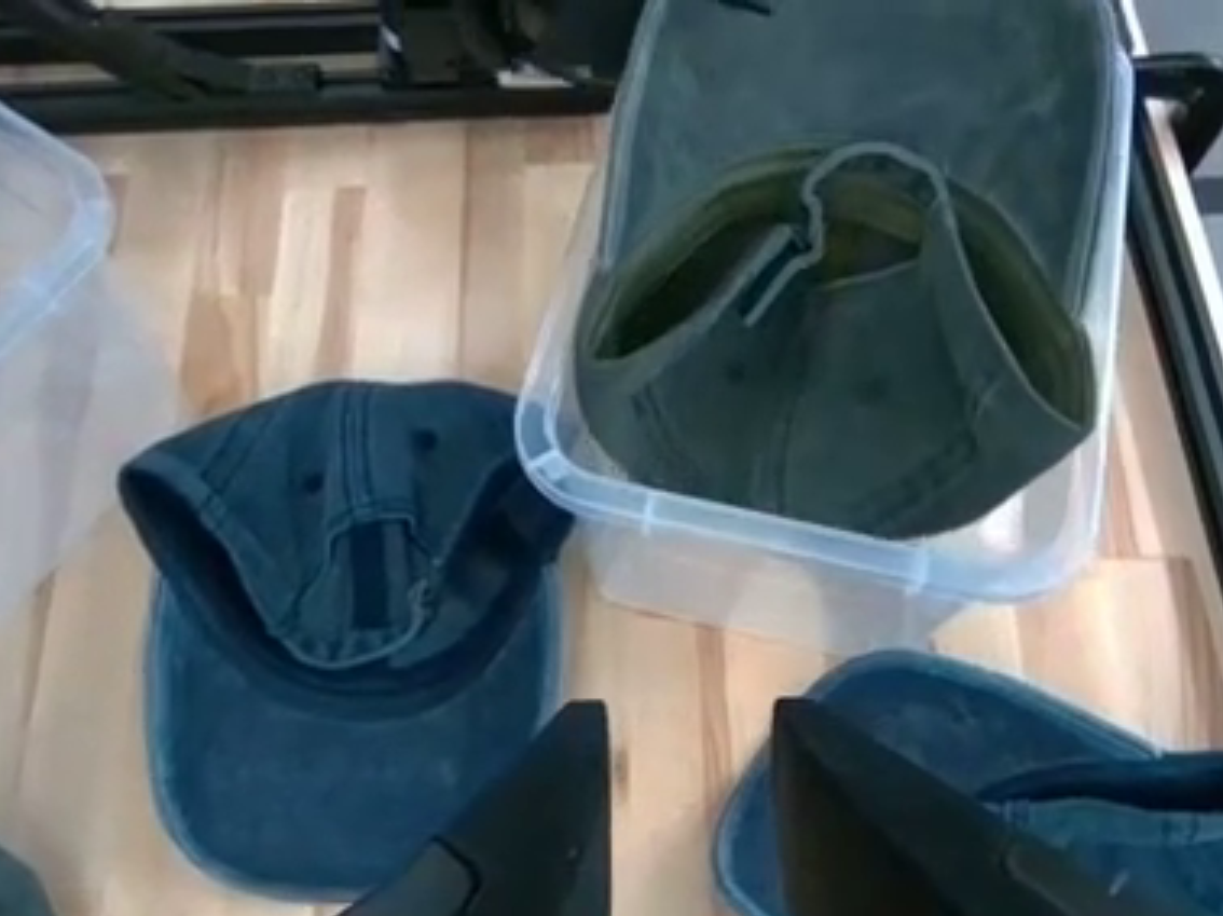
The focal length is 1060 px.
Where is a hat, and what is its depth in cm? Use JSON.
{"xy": [351, 532], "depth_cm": 47.0}
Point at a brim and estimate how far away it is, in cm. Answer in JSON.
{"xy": [308, 794], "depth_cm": 43.4}
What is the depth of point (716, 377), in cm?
36.1
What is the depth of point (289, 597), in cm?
46.3
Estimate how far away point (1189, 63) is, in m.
0.537
